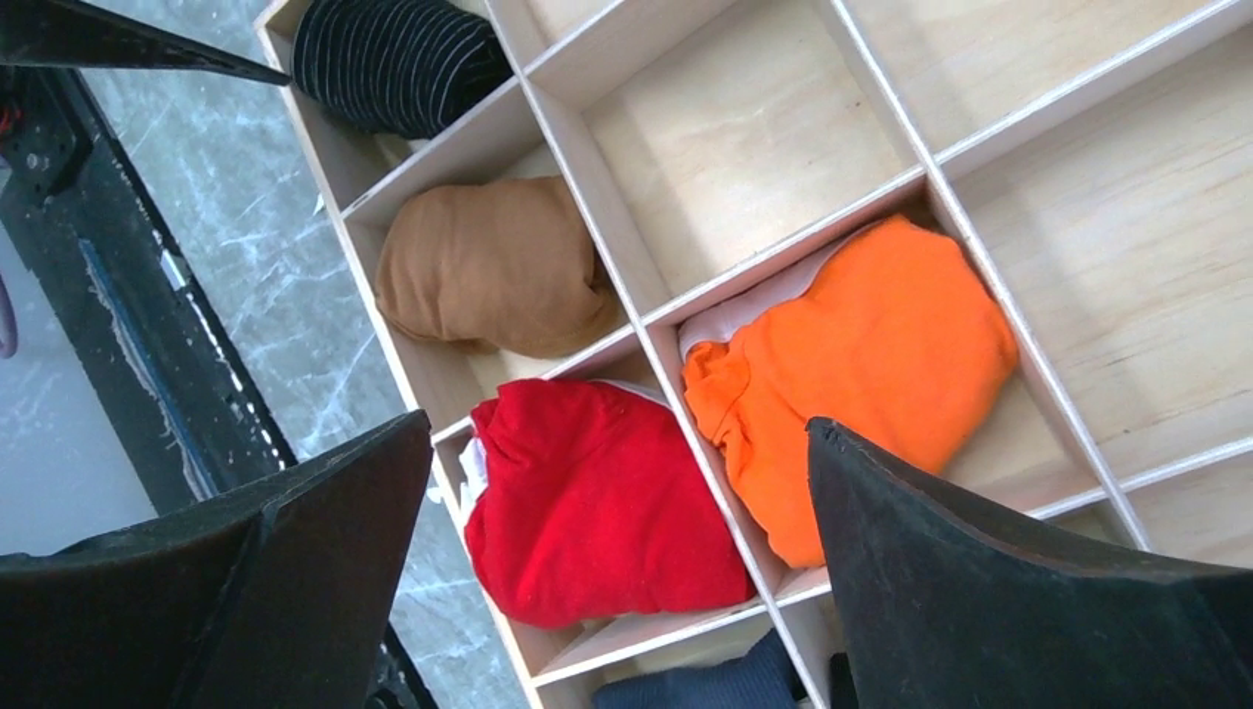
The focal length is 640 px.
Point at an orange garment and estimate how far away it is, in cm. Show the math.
Pixel: (881, 353)
Edges: (729, 474), (989, 296)
Size in pixels = √((989 - 729)² + (474 - 296)²) = 315 px
Real size ≈ 10.2 cm
Depth = focal length · real size / size in pixels = 640 · 10.2 / 315 = 20.7 cm
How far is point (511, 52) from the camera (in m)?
0.254
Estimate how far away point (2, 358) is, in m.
0.484
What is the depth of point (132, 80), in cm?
42.3
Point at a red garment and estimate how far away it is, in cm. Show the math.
Pixel: (597, 535)
Edges: (587, 381), (616, 614)
Size in pixels = √((616 - 587)² + (614 - 381)²) = 235 px
Real size ≈ 8.9 cm
Depth = focal length · real size / size in pixels = 640 · 8.9 / 235 = 24.2 cm
